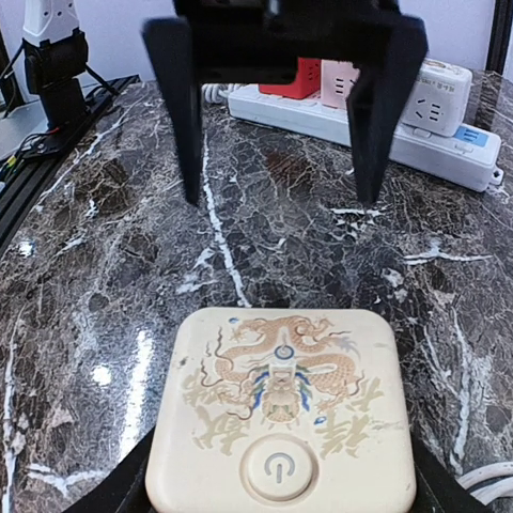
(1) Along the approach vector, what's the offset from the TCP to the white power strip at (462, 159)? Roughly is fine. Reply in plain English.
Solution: Counting only the direction the gripper points, the white power strip at (462, 159) is ahead of the jaw tips by 23 cm.
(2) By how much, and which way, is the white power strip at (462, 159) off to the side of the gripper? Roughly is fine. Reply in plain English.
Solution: The left/right displacement of the white power strip at (462, 159) relative to the tool tip is 16 cm right.
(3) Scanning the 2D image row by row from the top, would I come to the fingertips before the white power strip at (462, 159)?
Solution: No.
